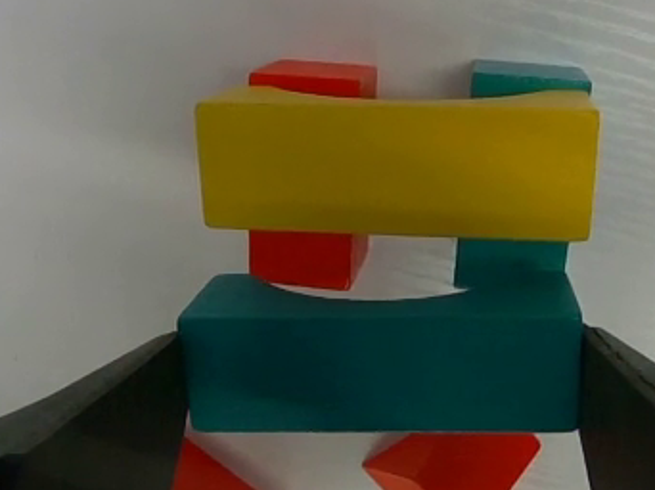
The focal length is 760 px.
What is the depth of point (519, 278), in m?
0.160
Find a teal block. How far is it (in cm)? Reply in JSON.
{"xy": [483, 358], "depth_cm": 14.3}
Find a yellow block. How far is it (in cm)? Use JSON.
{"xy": [292, 163], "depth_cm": 14.4}
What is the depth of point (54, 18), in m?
0.188
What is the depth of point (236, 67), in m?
0.188
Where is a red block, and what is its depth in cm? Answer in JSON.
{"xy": [449, 479], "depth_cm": 20.3}
